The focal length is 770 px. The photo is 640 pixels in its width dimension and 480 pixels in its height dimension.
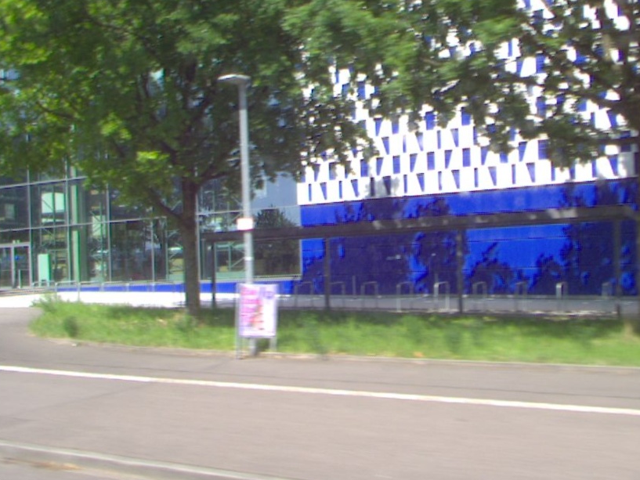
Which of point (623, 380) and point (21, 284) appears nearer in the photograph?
point (623, 380)

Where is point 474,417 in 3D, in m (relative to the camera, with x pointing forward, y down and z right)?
(7.59, 1.71, 1.55)

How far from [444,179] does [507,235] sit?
3.23m

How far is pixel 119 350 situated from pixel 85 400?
5502 mm

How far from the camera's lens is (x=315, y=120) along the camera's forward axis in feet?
72.3

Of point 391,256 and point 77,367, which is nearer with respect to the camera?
point 77,367

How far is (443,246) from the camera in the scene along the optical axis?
29827 millimetres

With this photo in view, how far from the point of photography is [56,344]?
51.6 feet

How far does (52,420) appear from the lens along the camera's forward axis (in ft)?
26.7

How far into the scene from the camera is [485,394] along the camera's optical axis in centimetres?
896

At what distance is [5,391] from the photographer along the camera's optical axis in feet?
33.4

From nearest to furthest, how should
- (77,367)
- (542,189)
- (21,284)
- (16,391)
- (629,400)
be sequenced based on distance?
(629,400), (16,391), (77,367), (542,189), (21,284)

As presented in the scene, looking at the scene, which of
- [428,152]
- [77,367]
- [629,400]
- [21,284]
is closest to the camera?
[629,400]

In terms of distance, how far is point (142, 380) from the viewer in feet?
35.4

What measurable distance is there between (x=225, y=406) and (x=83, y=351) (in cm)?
690

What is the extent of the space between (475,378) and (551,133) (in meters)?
7.01

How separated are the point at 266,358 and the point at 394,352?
2204 millimetres

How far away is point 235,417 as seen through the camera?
8.00 metres

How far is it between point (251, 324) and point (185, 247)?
8.14 m

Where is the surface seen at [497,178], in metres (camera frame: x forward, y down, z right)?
(28.90, -2.22, 6.69)

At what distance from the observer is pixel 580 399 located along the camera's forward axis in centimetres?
843

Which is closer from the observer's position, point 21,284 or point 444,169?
point 444,169

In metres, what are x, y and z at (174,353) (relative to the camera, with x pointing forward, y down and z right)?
(13.99, 2.00, -2.65)
